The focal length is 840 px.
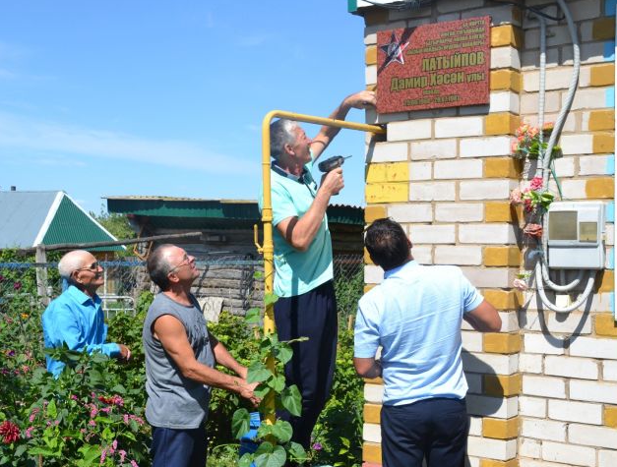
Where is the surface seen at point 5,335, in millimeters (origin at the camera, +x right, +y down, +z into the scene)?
(-2800, 946, 7763)

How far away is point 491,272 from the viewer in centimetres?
435

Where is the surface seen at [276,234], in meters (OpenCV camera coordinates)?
(-0.18, 0.01, 4.55)

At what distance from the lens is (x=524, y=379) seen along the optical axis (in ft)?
14.4

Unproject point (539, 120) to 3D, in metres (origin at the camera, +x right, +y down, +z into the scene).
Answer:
(1.17, -0.57, 4.27)

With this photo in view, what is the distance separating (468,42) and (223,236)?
9.16m

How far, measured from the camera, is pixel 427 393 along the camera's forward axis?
3.82 metres

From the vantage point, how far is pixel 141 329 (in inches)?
270

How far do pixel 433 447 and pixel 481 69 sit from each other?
1918mm

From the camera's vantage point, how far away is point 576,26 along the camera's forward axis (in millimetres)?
4216

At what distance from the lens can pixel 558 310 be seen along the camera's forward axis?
422cm

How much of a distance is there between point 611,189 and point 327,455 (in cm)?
271

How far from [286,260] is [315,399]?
2.52 ft

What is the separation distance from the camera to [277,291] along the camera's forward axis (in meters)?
4.58

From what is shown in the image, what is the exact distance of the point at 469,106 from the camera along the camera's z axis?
4433mm

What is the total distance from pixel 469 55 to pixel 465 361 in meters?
1.60

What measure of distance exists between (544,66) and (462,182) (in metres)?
0.71

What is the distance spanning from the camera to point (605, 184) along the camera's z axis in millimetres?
4131
